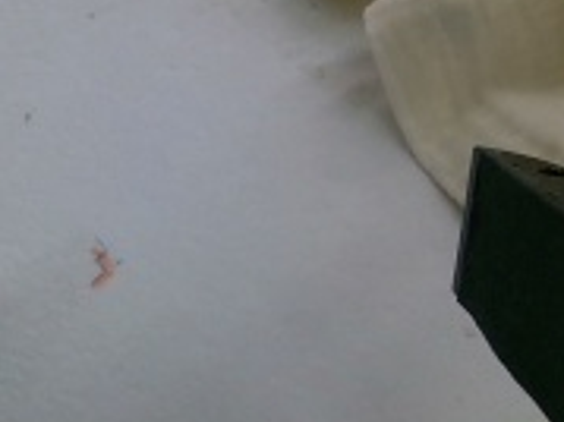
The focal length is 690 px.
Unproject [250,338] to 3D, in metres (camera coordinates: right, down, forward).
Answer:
(-0.008, 0.029, 0.160)

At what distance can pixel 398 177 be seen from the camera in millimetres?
195

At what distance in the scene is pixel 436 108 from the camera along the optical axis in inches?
7.73

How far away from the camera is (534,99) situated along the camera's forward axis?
7.57 inches

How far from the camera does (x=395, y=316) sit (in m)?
0.171

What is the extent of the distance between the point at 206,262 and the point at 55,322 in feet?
0.128

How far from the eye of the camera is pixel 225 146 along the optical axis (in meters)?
0.191

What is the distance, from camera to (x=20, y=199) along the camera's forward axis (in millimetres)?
170

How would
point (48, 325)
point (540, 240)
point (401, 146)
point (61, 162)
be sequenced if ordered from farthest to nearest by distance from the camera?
point (401, 146)
point (61, 162)
point (48, 325)
point (540, 240)

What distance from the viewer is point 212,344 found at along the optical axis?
0.158m

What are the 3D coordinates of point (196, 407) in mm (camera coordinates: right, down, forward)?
(-19, 42, 149)

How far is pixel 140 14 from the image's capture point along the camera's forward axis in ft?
0.716

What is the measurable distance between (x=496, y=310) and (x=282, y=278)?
0.074 m

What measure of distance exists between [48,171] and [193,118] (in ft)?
0.147

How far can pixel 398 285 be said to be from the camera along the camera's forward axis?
0.176m

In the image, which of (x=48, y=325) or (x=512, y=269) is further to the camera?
(x=48, y=325)

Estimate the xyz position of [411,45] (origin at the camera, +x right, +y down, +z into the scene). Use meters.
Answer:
(0.034, -0.045, 0.190)

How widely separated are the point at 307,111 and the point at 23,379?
0.109 m

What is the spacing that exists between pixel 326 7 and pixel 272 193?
3.25 inches

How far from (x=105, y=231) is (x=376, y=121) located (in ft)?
0.282

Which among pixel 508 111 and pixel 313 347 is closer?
pixel 313 347

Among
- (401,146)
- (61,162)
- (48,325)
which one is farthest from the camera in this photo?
(401,146)

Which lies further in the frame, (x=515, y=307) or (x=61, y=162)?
(x=61, y=162)
